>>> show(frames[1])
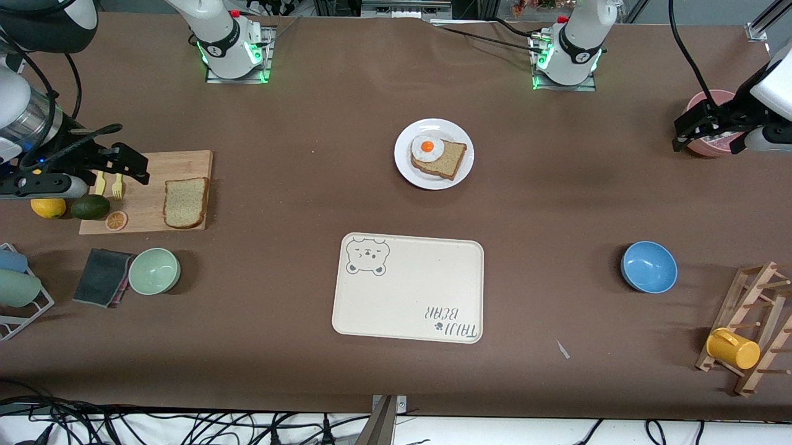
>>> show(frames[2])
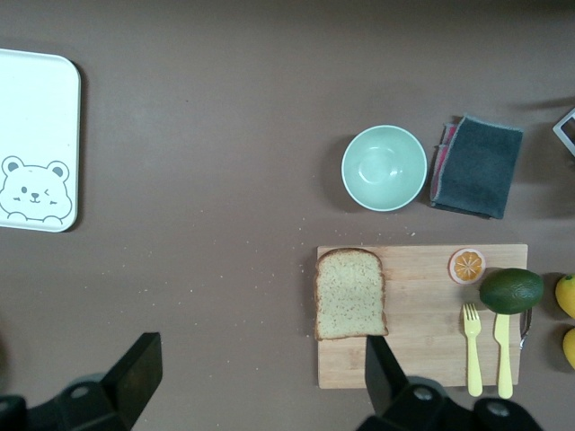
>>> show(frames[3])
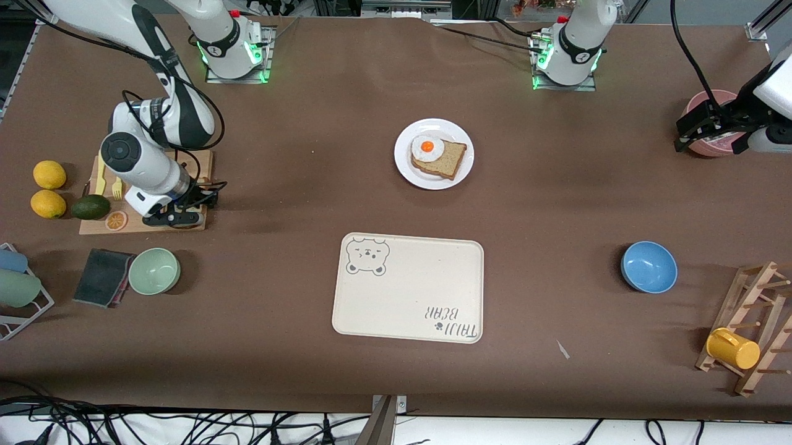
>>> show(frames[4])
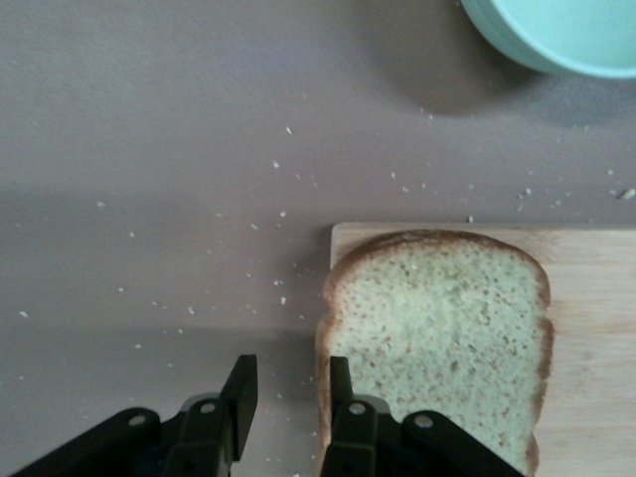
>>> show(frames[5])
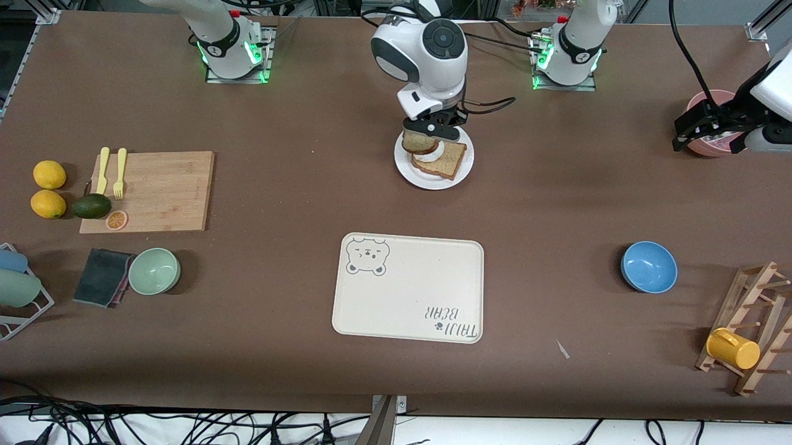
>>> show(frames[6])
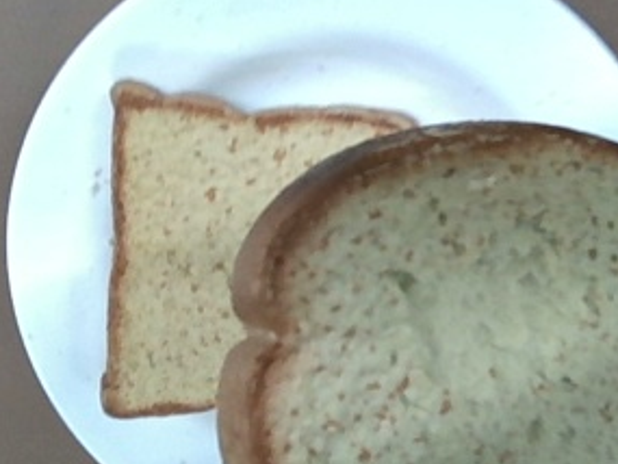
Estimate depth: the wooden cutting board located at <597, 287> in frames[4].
Roughly 19.1 centimetres.
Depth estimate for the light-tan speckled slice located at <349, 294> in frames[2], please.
Somewhere near 53.1 centimetres.
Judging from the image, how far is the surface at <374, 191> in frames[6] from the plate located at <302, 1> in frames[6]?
It comes to 14.0 centimetres.
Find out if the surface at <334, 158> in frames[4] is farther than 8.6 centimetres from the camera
Yes.
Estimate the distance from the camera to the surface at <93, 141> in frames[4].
Looks like 17.6 centimetres.
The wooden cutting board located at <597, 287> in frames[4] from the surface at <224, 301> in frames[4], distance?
Somewhere around 18.9 centimetres.
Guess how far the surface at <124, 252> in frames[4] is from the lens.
Maybe 18.8 centimetres.
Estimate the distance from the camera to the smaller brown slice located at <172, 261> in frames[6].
Roughly 28.4 centimetres.
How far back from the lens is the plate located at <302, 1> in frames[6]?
I'd say 26.8 centimetres.
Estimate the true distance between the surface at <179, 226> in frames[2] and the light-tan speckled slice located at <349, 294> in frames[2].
That's roughly 28.7 centimetres.
